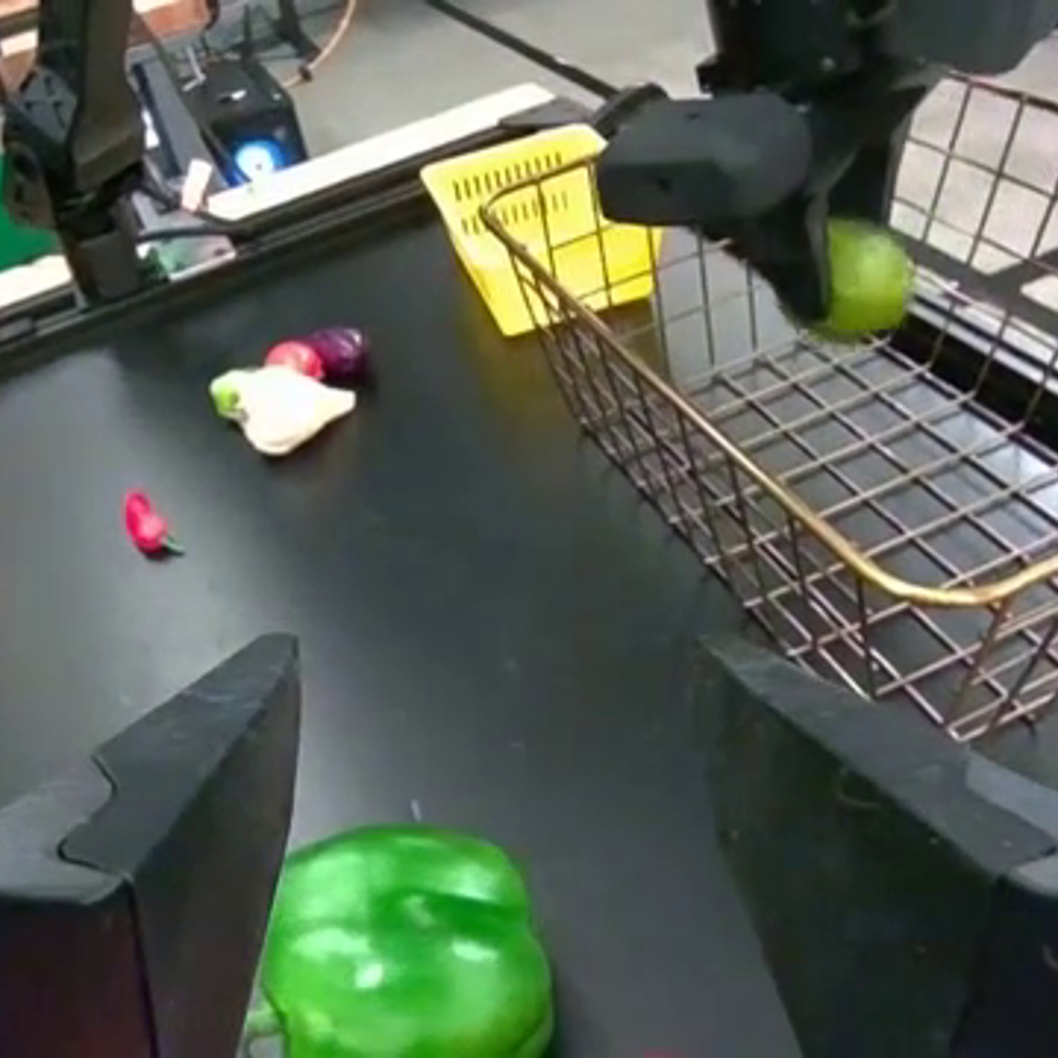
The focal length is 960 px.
Find the true width of the green lime seen at (874,268). Answer in millimetres. -> Around 33 mm across.
which is nearer, the green pepper seen at (404,953) or the green lime seen at (874,268) -> That would be the green pepper.
